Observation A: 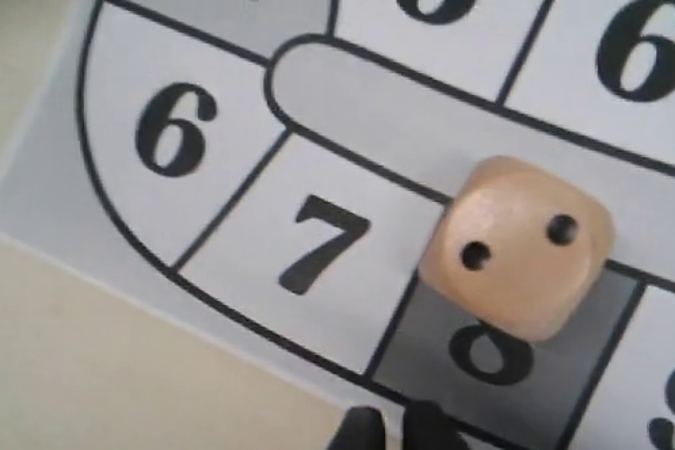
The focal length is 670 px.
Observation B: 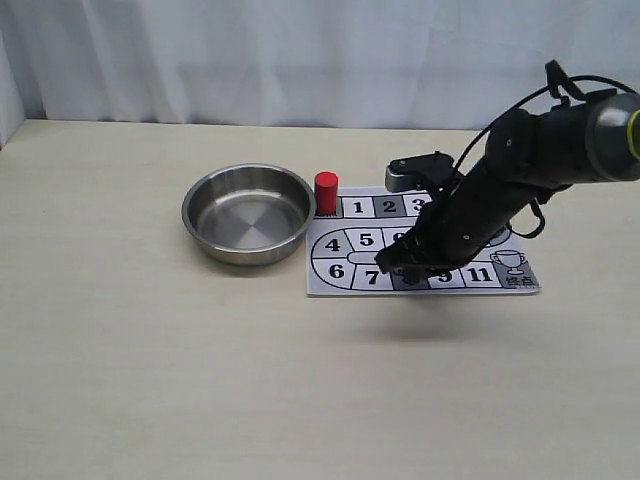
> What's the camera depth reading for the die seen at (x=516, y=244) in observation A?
about 12.3 centimetres
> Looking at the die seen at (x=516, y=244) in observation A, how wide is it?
about 3.0 centimetres
